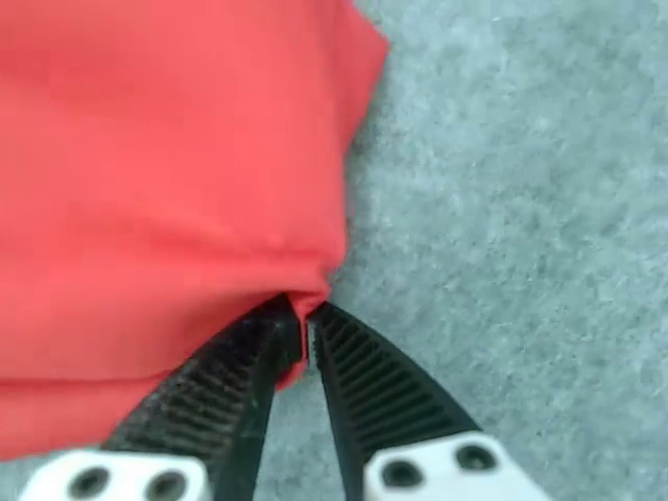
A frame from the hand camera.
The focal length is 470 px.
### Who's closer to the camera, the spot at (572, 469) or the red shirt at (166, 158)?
red shirt at (166, 158)

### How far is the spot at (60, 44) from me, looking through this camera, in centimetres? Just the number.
10.8

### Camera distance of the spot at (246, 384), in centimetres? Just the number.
9.4

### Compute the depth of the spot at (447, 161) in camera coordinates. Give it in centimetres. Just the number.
12.8

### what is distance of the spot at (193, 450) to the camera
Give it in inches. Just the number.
3.2

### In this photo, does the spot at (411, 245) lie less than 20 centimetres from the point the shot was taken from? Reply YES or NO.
YES

